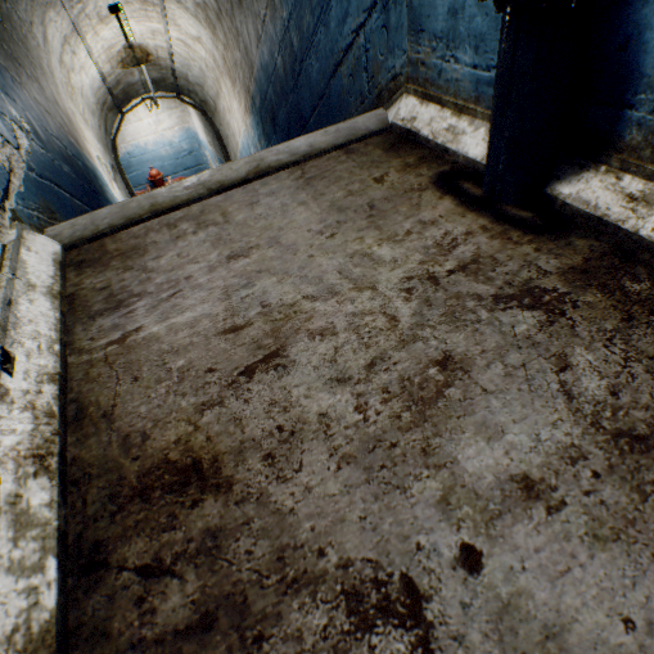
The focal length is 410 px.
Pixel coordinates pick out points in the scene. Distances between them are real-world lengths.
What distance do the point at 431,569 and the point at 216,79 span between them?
5686mm

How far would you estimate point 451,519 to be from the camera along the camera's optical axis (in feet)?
2.41

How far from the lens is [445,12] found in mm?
1443

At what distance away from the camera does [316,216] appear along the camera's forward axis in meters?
1.48

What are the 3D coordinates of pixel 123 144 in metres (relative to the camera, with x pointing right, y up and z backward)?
(-4.49, 4.04, -8.85)

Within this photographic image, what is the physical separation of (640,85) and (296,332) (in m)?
1.07

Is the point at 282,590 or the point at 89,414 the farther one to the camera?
the point at 89,414

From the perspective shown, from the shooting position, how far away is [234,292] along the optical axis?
4.12ft

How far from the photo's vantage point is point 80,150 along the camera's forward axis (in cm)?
361

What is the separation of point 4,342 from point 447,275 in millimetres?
1180

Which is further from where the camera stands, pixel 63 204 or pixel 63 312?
pixel 63 204

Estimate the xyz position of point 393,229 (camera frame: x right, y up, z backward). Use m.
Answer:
(0.22, 0.33, -1.35)

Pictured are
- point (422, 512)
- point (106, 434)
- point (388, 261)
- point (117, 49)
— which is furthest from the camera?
point (117, 49)

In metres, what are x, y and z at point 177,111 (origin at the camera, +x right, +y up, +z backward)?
(-3.33, 4.83, -8.91)

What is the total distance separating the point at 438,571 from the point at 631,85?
4.01 ft

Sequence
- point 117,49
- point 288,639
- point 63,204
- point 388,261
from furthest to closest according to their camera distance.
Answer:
point 117,49
point 63,204
point 388,261
point 288,639

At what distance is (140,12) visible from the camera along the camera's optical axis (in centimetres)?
404

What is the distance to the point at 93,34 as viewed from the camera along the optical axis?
4013mm

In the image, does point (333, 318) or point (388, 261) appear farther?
point (388, 261)

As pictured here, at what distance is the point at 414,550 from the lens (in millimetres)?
711

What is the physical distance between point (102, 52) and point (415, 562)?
18.5ft

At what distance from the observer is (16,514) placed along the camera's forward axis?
76 cm

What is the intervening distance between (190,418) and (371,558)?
0.50 meters
